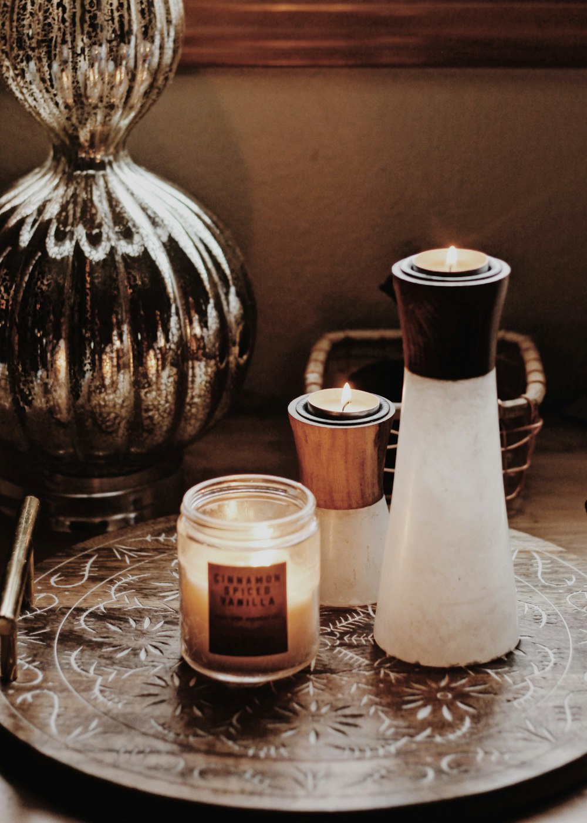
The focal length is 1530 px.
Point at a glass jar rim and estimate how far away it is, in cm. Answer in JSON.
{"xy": [247, 485], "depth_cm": 80.7}
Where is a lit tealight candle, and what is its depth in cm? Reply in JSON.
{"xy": [451, 261], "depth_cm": 73.0}
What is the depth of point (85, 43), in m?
0.90
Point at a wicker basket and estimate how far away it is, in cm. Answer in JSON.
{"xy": [388, 373], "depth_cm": 106.8}
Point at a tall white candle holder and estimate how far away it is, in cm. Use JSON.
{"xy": [447, 473], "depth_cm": 74.3}
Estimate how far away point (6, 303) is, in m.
0.94
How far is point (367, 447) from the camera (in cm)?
79.9
